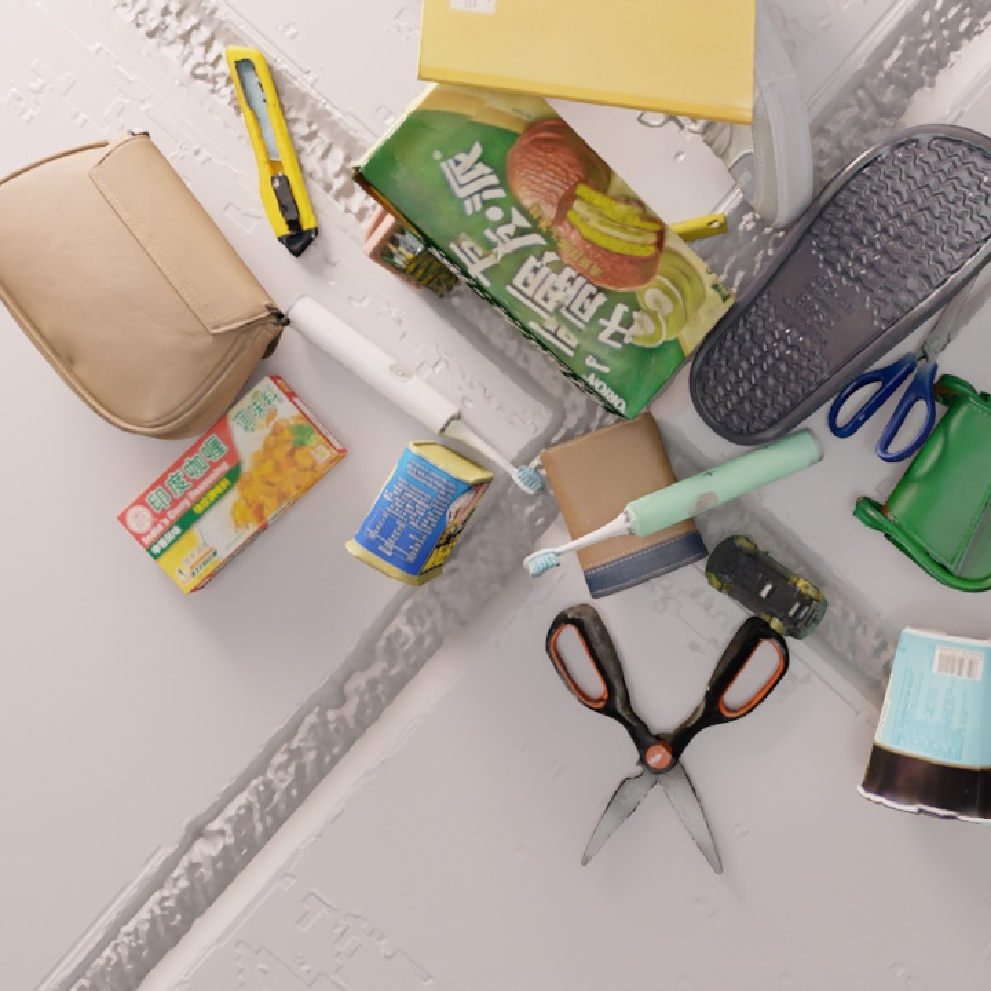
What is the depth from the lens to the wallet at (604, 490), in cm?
90.2
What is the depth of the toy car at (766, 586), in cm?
89.8
